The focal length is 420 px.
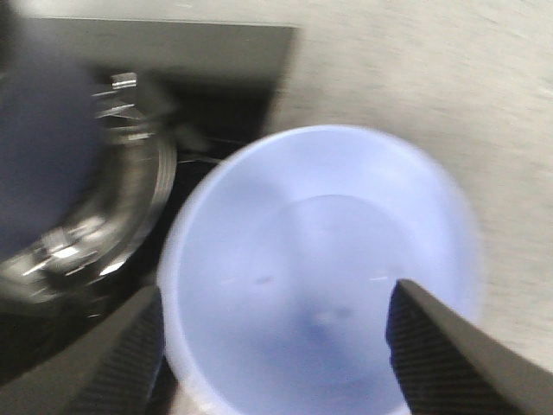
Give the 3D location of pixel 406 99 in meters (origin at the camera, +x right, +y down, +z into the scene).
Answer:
(0.089, -0.069, 0.299)

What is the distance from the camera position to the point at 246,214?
25.5 cm

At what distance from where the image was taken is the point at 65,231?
0.979 ft

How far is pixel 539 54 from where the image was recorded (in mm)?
284

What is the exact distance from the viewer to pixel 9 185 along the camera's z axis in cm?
22.2

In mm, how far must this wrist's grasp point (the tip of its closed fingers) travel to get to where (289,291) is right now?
144

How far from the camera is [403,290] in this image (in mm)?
105

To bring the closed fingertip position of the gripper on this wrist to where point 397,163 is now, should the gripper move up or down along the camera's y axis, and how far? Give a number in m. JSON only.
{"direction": "up", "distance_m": 0.049}

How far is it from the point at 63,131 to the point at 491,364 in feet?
0.810

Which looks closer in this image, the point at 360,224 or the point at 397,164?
the point at 397,164

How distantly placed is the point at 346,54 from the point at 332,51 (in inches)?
0.45

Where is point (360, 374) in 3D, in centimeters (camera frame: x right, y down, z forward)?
(4.2, 9.2, 22.3)

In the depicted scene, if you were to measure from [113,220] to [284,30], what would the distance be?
203 mm

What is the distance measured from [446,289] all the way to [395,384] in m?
0.051

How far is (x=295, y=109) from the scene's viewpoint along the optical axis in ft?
1.055

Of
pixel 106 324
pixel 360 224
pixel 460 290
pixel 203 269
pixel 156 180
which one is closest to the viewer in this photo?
pixel 106 324

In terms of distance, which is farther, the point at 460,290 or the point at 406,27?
the point at 406,27

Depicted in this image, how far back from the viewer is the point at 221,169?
0.777ft

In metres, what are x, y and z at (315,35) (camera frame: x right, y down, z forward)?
(0.029, -0.132, 0.342)

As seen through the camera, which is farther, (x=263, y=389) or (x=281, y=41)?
(x=281, y=41)

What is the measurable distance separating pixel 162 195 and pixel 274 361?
15.1cm

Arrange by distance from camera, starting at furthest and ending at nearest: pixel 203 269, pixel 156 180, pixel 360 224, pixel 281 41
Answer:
pixel 281 41 → pixel 156 180 → pixel 360 224 → pixel 203 269

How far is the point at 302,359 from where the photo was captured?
233mm

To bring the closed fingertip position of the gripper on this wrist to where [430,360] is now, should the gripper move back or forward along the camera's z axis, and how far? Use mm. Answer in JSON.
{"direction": "back", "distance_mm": 27}

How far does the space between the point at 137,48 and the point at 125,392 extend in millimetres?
363

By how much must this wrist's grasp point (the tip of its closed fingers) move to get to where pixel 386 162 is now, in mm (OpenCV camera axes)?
(55, -51, 103)

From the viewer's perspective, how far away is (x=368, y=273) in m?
0.252
